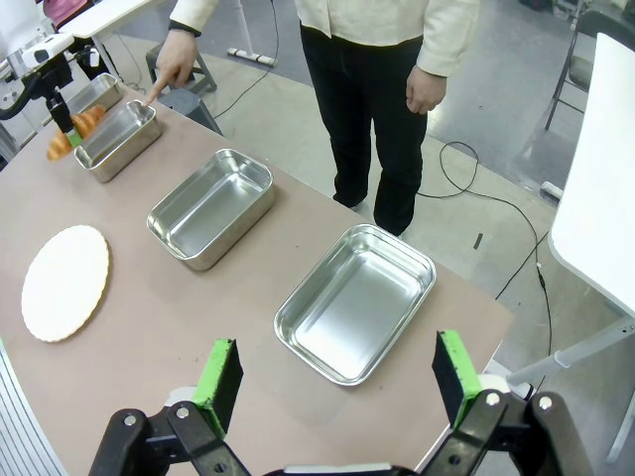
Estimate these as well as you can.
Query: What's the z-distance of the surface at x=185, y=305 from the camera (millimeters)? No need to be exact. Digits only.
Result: 483
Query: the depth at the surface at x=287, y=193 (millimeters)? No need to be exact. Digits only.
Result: 562
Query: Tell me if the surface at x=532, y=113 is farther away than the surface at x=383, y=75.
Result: Yes
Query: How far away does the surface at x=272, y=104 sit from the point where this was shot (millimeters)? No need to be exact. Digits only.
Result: 2111
